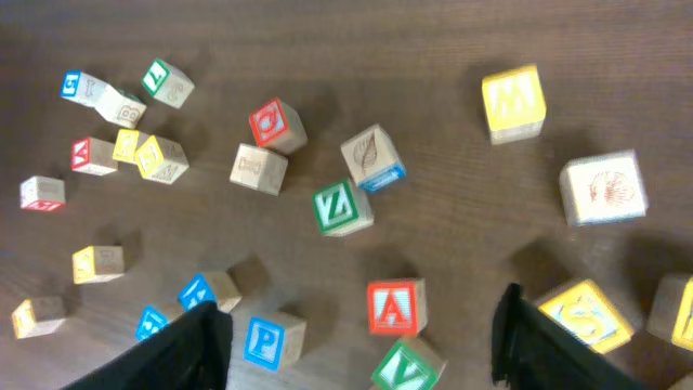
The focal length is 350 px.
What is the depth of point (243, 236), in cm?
30.5
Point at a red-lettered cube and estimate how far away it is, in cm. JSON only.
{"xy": [275, 120], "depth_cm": 27.1}
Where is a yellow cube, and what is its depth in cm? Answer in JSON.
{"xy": [131, 140], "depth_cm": 33.7}
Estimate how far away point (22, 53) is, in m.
0.518
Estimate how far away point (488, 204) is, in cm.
23.0
